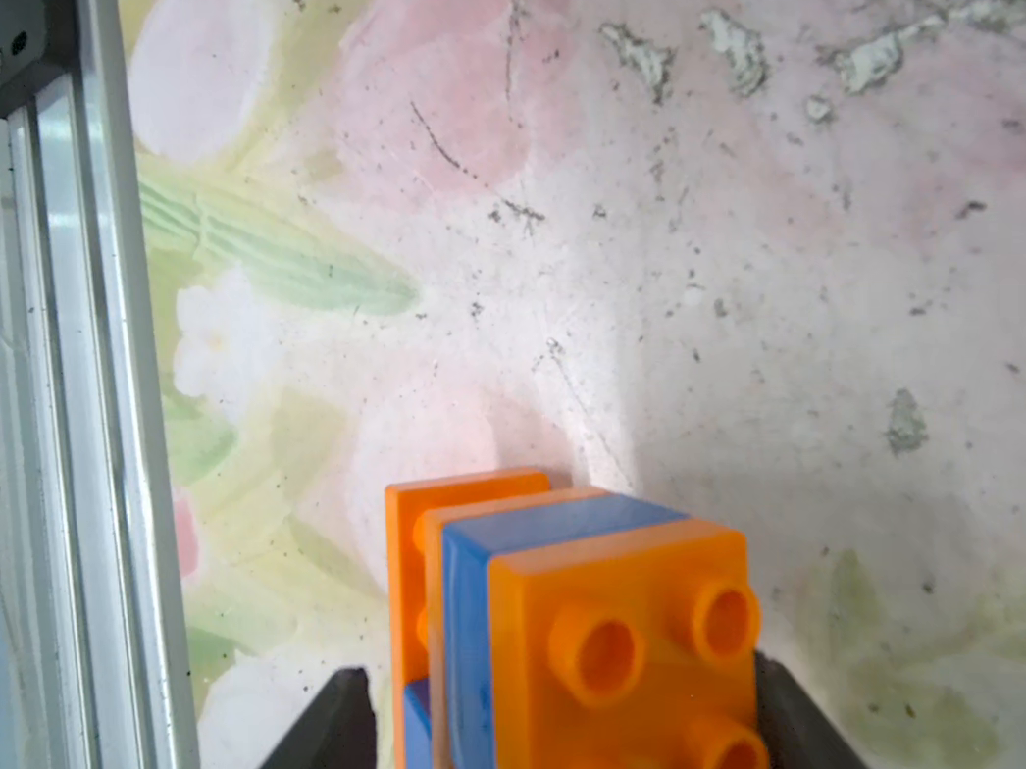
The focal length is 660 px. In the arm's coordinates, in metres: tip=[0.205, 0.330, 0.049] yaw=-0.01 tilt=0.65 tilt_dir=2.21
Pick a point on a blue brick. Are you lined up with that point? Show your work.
Blue brick: at (469, 673)
Where the gripper would land if lowered straight down: (552, 704)
Error right in the image ~ -0.004 m
Error up in the image ~ 0.009 m
Image right, in the arm's axes = (cos(yaw), sin(yaw)) = (cos(-0.01), sin(-0.01)) = (1.000, -0.010)
Image up, in the arm's axes = (-sin(yaw), cos(yaw)) = (0.010, 1.000)
Move = error right * image right + error up * image up = -0.004 * (1.000, -0.010) + 0.009 * (0.010, 1.000) = (-0.004, 0.009) m
New position = tip + move = (0.205, 0.330) + (-0.004, 0.009) = (0.201, 0.339) m
Length of the move = sqrt((-0.004)**2 + 0.009**2) = 0.010 m
Lined up (within 0.02 m)? 0.010 < 0.02, so yes
